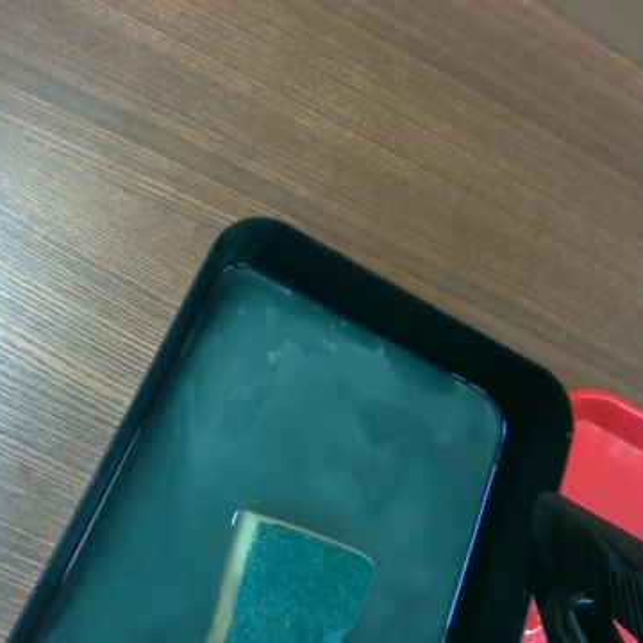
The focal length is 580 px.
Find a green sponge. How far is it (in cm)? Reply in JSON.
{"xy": [299, 577], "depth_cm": 23.0}
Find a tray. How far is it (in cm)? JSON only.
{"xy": [263, 247], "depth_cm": 27.0}
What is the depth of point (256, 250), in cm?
27.4
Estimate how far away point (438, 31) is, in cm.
36.5
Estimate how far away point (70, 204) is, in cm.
27.9
